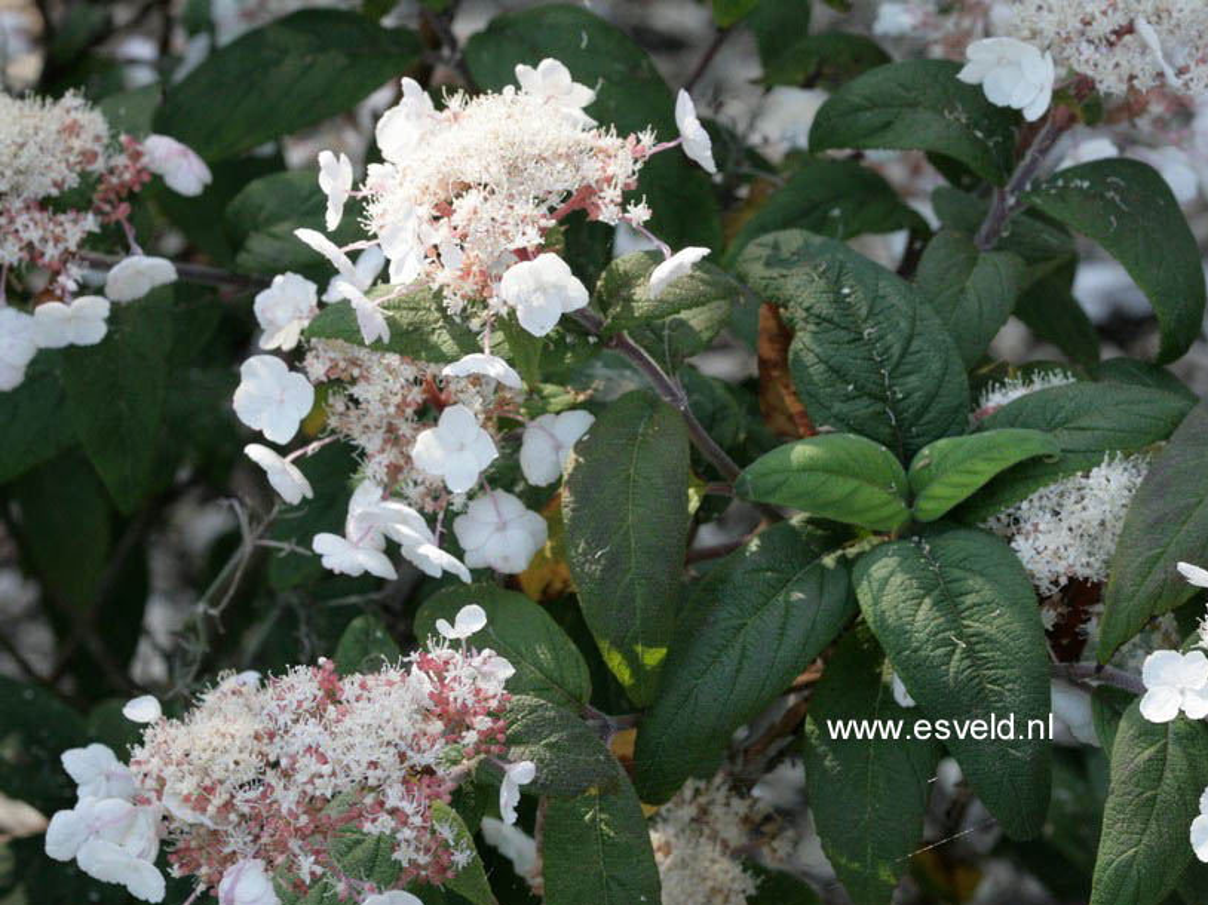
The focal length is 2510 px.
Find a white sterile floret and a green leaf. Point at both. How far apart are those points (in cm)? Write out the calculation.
White sterile floret: pixel (1011, 74), depth ≈ 82.2 cm
Green leaf: pixel (968, 657), depth ≈ 71.8 cm
Gap in the image plane ≈ 18.7 cm
Depth gap = 82.2 − 71.8 = 10.4 cm
Straight-line distance = √(gap in the image plane² + depth gap²) = √(18.7² + 10.4²) = 21.4 cm
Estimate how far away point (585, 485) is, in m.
0.75
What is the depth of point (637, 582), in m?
0.73
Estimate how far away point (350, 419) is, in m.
0.77
